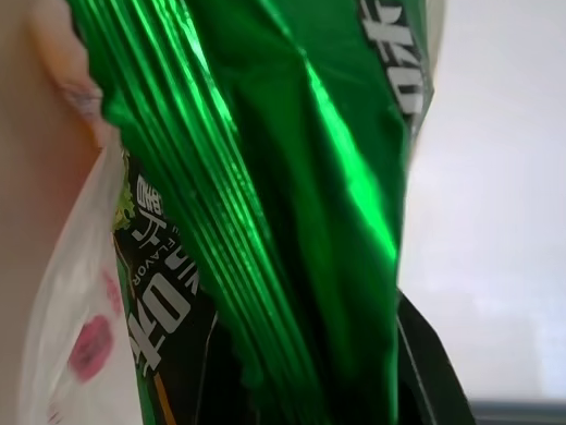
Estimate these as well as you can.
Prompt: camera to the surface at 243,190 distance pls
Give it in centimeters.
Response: It's roughly 6.0 cm from the lens.

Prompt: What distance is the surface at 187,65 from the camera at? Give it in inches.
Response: The surface at 187,65 sits about 2.3 in away.

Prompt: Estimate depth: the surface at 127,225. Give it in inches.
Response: Somewhere near 4.4 in.

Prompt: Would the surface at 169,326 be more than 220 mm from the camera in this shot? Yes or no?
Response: No

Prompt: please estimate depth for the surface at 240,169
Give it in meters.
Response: That's 0.060 m.

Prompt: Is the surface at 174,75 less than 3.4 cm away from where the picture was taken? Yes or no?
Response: No

